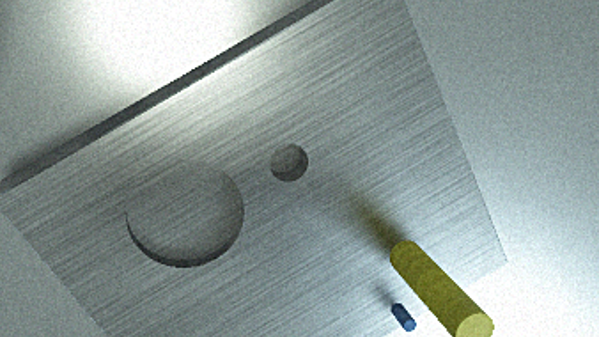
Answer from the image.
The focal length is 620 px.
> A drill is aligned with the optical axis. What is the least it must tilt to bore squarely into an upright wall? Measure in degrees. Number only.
68
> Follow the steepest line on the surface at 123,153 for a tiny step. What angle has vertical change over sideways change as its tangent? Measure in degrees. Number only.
0
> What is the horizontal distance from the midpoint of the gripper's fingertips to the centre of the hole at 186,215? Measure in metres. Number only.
0.040
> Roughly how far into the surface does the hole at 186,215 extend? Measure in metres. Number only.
0.006
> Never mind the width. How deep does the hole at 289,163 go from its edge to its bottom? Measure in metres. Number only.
0.010
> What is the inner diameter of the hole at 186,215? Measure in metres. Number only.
0.035
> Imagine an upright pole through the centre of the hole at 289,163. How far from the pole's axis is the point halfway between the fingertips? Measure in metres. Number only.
0.041
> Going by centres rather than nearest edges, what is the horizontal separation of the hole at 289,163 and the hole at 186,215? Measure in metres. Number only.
0.035
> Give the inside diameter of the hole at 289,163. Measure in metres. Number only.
0.012
